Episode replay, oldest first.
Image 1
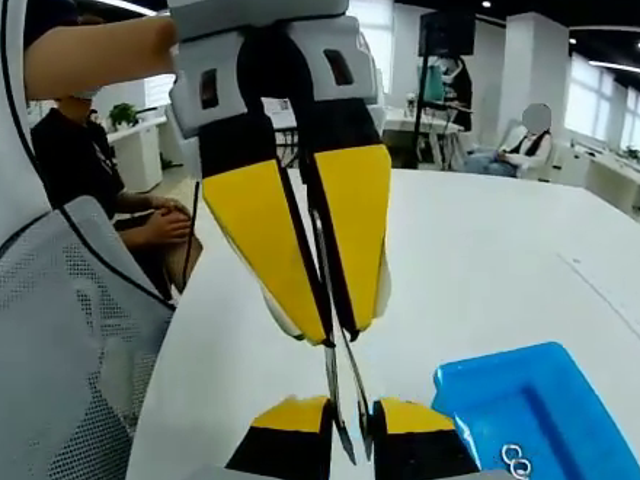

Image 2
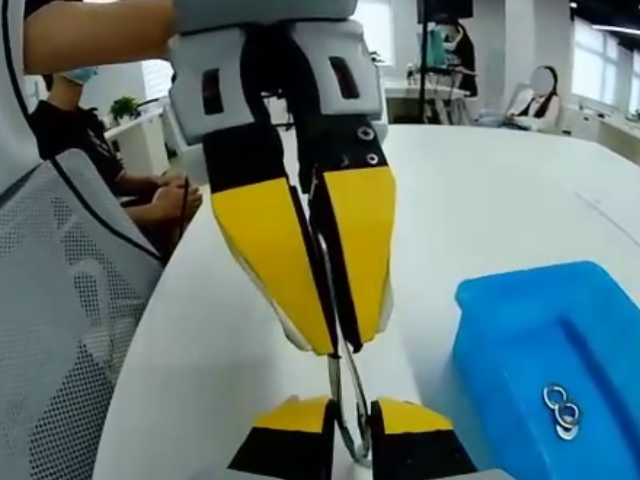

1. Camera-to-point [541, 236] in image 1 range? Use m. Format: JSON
{"result_m": 0.472}
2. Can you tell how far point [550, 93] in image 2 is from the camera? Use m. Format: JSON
{"result_m": 1.720}
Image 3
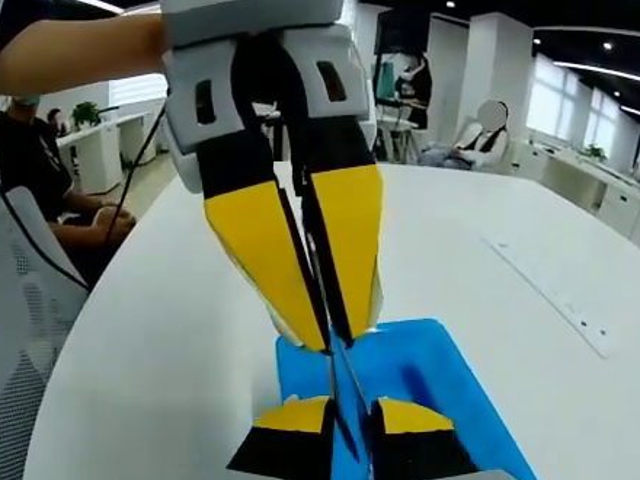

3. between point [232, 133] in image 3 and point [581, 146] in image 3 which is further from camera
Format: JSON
{"result": "point [581, 146] in image 3"}
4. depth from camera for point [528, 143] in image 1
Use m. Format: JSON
{"result_m": 2.012}
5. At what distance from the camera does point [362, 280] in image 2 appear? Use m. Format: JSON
{"result_m": 0.078}
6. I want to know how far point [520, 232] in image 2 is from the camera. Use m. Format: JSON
{"result_m": 0.285}
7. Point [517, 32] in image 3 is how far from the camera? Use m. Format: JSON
{"result_m": 2.934}
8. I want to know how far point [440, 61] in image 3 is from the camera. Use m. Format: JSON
{"result_m": 3.918}
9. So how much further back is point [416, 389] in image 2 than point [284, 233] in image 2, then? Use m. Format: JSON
{"result_m": 0.080}
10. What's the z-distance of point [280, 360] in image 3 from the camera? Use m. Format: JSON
{"result_m": 0.185}
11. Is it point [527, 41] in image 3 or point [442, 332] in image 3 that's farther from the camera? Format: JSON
{"result": "point [527, 41] in image 3"}
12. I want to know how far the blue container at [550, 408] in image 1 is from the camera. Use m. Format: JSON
{"result_m": 0.172}
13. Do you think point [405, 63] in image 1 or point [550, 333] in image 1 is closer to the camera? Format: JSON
{"result": "point [550, 333] in image 1"}
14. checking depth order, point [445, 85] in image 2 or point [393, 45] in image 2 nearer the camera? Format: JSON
{"result": "point [445, 85] in image 2"}
